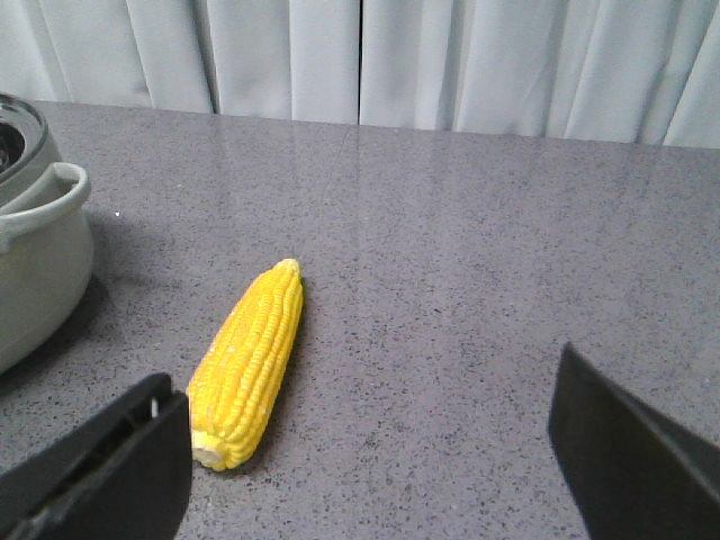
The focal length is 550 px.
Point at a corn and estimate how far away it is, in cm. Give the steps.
Location: (236, 381)
Edges: (209, 349), (282, 374)
Apparent span = sqrt((282 - 209)^2 + (374 - 349)^2) = 77 px
Physical span: about 4.8 cm
Depth = focal length * physical span / apparent span = 550 * 4.8 / 77 = 34.3 cm
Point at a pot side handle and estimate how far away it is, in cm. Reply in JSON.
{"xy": [20, 224], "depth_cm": 31.9}
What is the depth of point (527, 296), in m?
0.459
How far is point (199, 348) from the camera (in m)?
0.406
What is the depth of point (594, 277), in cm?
48.2
